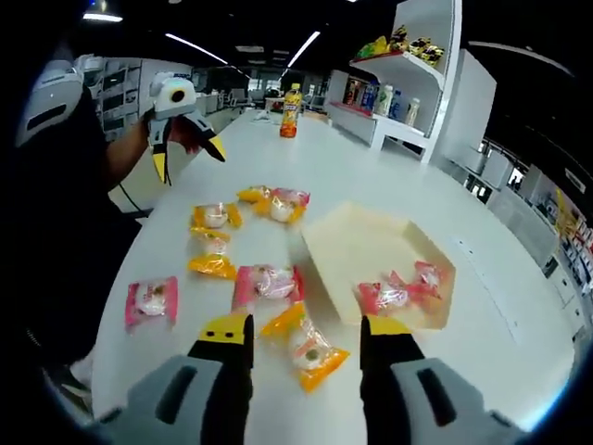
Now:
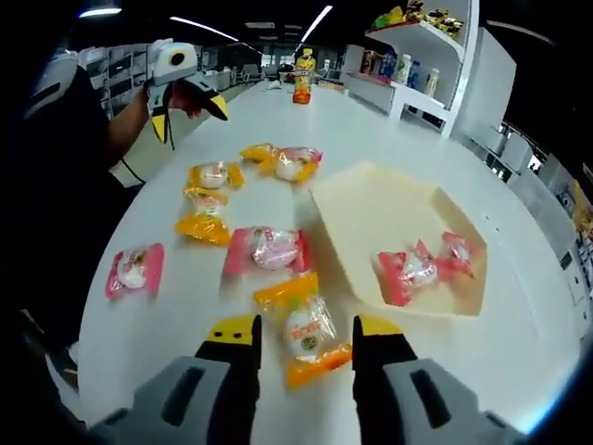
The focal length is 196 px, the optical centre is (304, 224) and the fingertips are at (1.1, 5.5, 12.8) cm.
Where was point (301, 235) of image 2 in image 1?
[296, 271]
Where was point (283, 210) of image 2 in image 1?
[278, 249]
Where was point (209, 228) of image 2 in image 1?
[219, 266]
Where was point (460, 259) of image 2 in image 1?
[428, 284]
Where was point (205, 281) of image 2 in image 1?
[217, 309]
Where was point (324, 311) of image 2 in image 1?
[315, 329]
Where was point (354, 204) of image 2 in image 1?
[338, 242]
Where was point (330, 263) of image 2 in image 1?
[319, 293]
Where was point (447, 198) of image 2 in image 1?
[419, 232]
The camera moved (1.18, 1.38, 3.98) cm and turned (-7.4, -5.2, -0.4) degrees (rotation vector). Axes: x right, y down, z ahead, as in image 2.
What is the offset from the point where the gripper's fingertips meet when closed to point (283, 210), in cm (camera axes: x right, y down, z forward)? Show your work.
In image 1: (278, 249)
Lens distortion: small
Corrected for the turn = (278, 249) rotated by (7.4, 5.2, 0.4) degrees = (296, 223)
Shift in x = 296 - 283 = 13 px
Pixels from centre = 296 - 304 = -8 px
Depth = (focal length * move right - pixels from centre * move ahead) / shift = (196 * 1.18 - (-8) * 3.98) / 13 = (231.28 - (-31.84)) / 13 = 263.12 / 13 = 20.2 cm
Right of the camera = (x - centre x) * depth / focal length = (283 - 304) * 20.2 / 196 = -2.2 cm
Down from the camera = (y - centre y) * depth / focal length = (210 - 224) * 20.2 / 196 = -1.4 cm
From the fingertips = (right, down, depth) - fingertips = (-2.2, -1.4, 20.2) - (1.1, 5.5, 12.8) = (-3.3, -6.9, 7.4) cm
Is that point where the fingertips would close? no
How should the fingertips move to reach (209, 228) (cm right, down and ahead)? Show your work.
In image 1: (219, 266)
Lens distortion: small
Corrected for the turn = (219, 266) rotated by (7.4, 5.2, 0.4) degrees = (241, 239)
Shift in x = 241 - 209 = 32 px
Pixels from centre = 241 - 304 = -63 px
Depth = (focal length * move right - pixels from centre * move ahead) / shift = (196 * 1.18 - (-63) * 3.98) / 32 = (231.28 - (-250.74)) / 32 = 482.02 / 32 = 15.1 cm
Right of the camera ~ -8.0 cm
Down from the camera ~ 0.4 cm
From the fingertips = (right, down, depth) - fingertips = (-8.0, 0.4, 15.1) - (1.1, 5.5, 12.8) = (-9.1, -5.1, 2.3) cm
Is that point where the fingertips would close? no
